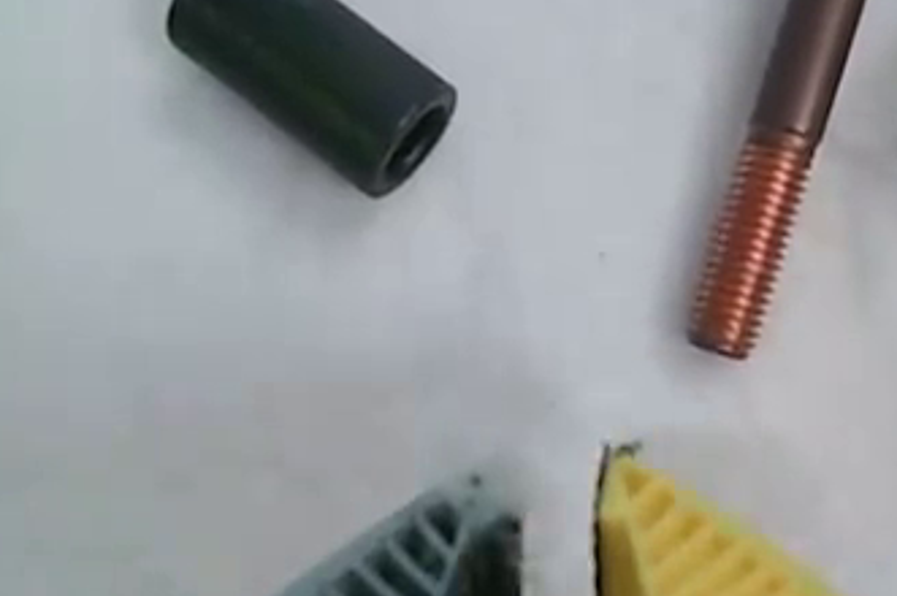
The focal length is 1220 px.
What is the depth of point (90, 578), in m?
0.16
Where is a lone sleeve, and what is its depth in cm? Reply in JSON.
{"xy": [310, 63], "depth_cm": 15.7}
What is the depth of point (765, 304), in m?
0.17
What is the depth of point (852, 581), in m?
0.16
